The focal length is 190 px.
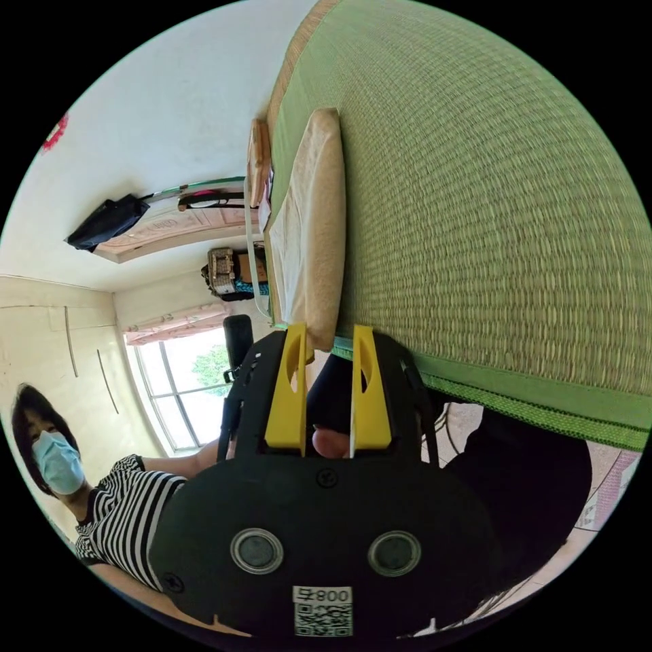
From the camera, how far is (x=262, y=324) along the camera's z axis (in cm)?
288.0

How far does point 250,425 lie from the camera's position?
62 millimetres

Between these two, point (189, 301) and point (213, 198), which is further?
point (189, 301)

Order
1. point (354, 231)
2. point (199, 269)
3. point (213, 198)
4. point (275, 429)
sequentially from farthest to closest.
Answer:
point (199, 269), point (213, 198), point (354, 231), point (275, 429)

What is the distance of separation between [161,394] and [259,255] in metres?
2.962

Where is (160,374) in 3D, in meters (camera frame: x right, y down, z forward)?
(-2.835, 0.750, 2.458)

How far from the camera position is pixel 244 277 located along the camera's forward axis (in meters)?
2.158

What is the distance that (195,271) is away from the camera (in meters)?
2.359

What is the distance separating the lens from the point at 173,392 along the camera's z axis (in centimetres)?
255.5

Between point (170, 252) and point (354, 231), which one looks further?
point (170, 252)

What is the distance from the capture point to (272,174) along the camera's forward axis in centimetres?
54.2

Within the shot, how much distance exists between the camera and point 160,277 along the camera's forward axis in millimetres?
2125

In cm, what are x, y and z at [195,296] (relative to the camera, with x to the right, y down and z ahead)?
(-194.1, -51.1, 241.6)

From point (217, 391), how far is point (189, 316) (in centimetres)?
132.3

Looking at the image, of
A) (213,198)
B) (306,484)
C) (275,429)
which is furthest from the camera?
(213,198)

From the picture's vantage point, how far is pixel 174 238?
4.907 feet

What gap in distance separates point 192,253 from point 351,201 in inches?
96.92

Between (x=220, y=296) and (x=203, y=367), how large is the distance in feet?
4.118

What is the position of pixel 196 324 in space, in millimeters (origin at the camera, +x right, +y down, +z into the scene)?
(-1933, -96, 2449)

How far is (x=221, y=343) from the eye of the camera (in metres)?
2.742

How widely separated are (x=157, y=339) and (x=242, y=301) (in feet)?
5.006

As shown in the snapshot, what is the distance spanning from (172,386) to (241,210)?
298.8cm

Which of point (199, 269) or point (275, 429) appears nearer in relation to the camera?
point (275, 429)
